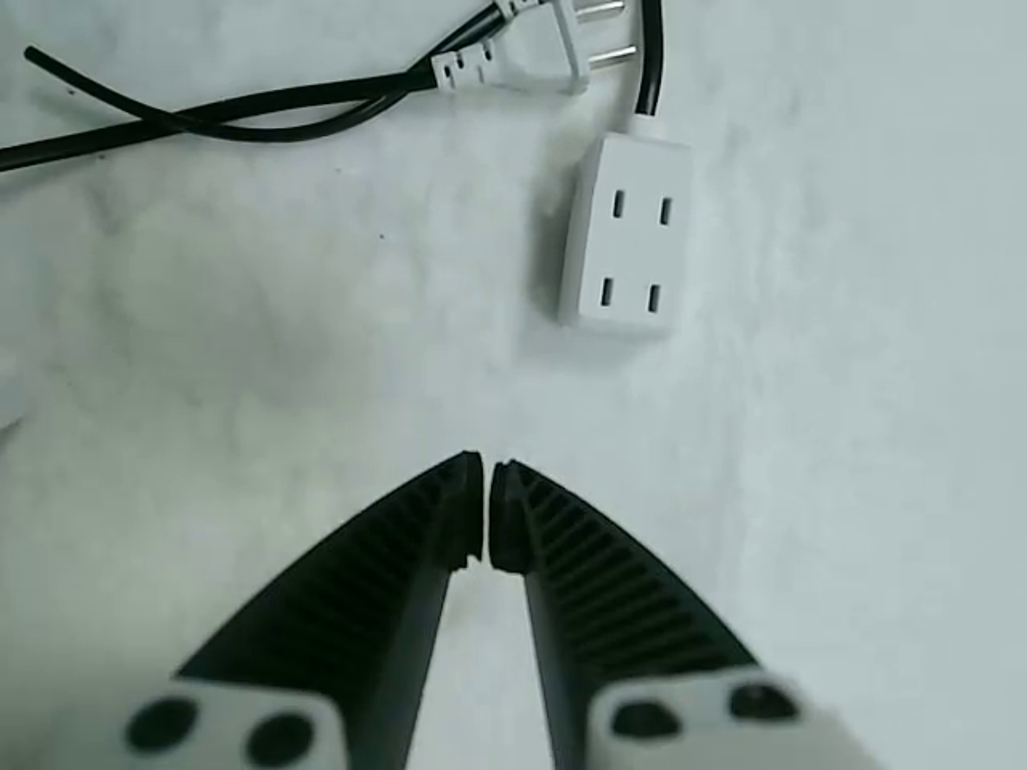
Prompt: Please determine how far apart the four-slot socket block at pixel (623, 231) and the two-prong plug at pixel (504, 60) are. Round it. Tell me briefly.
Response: Roughly 2 inches in a straight line.

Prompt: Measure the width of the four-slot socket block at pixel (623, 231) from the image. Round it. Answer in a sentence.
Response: I'd say 1 inch.

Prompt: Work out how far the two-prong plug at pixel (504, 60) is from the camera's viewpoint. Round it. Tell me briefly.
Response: About 7 inches.

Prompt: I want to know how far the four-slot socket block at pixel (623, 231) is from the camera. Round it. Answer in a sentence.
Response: It's about 7 inches away.

